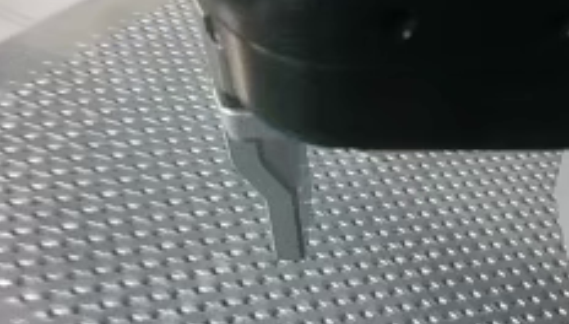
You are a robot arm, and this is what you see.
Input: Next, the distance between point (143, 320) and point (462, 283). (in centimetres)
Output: 21.9 centimetres
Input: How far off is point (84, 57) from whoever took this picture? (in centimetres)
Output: 67.1 centimetres
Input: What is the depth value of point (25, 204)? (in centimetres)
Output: 52.2 centimetres
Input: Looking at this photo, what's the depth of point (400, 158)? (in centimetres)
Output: 62.3 centimetres
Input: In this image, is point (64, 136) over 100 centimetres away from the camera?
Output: no
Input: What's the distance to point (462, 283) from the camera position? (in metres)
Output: 0.517 metres
